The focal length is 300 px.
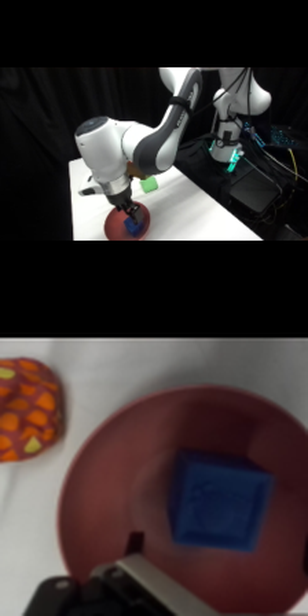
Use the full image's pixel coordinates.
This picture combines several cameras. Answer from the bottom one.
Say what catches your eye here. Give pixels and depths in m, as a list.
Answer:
- blue cube (219,505): 0.176 m
- pink bowl (98,508): 0.219 m

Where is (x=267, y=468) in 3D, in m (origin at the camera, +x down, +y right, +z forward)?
(0.005, 0.083, 0.219)

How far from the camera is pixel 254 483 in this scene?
173 millimetres

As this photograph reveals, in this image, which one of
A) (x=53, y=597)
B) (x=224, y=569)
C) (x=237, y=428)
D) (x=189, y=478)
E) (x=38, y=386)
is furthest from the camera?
(x=224, y=569)

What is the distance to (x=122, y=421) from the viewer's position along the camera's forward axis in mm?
189

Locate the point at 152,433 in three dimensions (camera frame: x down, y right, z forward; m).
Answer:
(-0.020, -0.001, 0.220)

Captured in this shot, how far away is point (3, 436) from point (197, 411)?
4.82 inches

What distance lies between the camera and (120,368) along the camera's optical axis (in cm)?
23.0

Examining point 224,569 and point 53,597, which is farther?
point 224,569

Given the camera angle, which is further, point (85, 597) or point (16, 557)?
point (16, 557)

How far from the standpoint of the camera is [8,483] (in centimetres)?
24.0

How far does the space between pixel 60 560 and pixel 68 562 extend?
6.9cm

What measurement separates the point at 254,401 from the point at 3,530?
21.4 cm

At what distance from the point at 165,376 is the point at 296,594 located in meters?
0.183

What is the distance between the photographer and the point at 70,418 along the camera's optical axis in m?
0.234

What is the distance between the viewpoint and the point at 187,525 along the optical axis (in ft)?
0.581

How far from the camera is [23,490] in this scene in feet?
0.793

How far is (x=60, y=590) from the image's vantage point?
0.094 metres
